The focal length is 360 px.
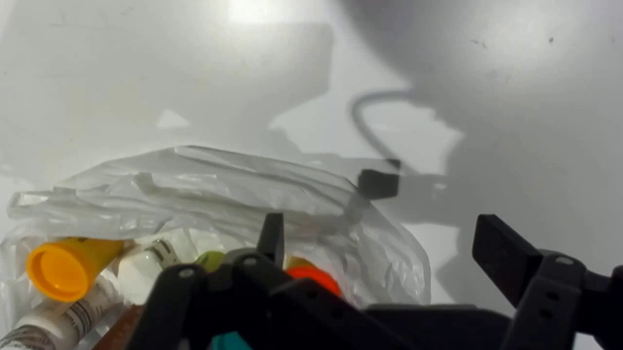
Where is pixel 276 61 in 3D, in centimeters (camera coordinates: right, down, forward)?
(-2.6, -8.2, 25.3)

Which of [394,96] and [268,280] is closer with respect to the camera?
[268,280]

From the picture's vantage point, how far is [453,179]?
10.46 inches

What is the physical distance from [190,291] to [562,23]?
0.852 ft

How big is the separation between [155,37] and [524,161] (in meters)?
0.280

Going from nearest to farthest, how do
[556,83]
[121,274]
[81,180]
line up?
[556,83]
[81,180]
[121,274]

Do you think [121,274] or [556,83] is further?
[121,274]

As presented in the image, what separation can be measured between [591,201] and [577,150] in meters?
0.042

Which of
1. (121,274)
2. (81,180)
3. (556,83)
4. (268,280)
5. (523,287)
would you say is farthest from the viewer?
(121,274)

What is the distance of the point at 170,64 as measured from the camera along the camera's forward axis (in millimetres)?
264

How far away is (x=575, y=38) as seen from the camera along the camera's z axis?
0.737ft

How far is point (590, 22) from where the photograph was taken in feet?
0.724

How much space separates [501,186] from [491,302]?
0.104m

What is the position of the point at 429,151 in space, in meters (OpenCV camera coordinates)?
(0.085, -0.019, 0.261)

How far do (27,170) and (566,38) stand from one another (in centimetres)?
42.8

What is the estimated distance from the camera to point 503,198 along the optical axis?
266mm

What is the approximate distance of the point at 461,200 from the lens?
0.887ft

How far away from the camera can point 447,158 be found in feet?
0.856

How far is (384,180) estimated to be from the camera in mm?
273

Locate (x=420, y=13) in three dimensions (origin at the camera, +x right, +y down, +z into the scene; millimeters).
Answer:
(69, -106, 231)

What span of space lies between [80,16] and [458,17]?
26.5cm

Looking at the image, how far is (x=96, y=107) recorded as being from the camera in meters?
0.284

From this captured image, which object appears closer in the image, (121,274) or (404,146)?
(404,146)
